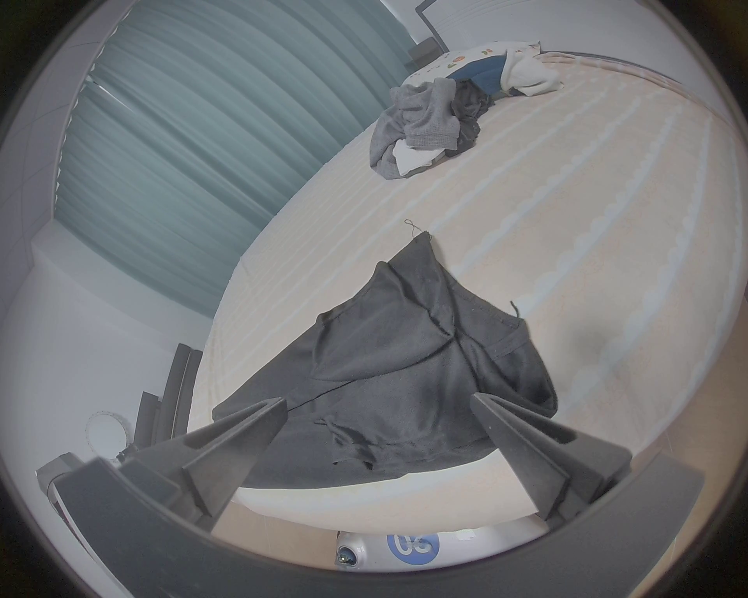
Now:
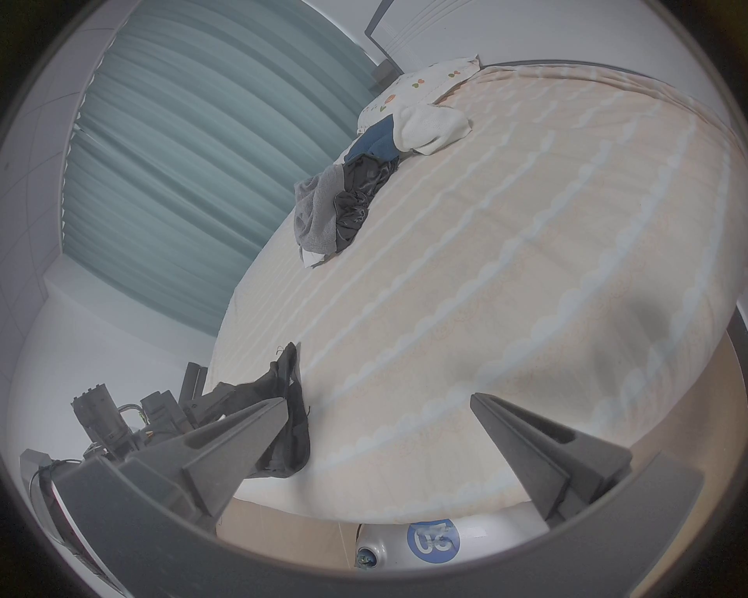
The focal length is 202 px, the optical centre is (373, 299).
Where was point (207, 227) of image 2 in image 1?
[217, 191]
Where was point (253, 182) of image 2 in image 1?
[276, 143]
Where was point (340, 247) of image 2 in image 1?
[461, 147]
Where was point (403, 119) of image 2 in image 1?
[516, 58]
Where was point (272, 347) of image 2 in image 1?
[352, 267]
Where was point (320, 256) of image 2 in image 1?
[435, 153]
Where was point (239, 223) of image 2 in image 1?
[253, 188]
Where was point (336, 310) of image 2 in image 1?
[497, 189]
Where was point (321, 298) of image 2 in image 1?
[450, 190]
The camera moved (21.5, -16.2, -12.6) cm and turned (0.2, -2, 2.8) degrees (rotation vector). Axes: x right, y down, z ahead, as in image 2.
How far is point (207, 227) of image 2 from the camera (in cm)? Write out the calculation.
In image 1: (217, 191)
Lens distortion: too large to triangulate
Depth ≈ 138.2 cm
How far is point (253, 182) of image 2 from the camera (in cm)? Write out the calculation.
In image 1: (276, 143)
Lens distortion: too large to triangulate
Depth ≈ 125.8 cm
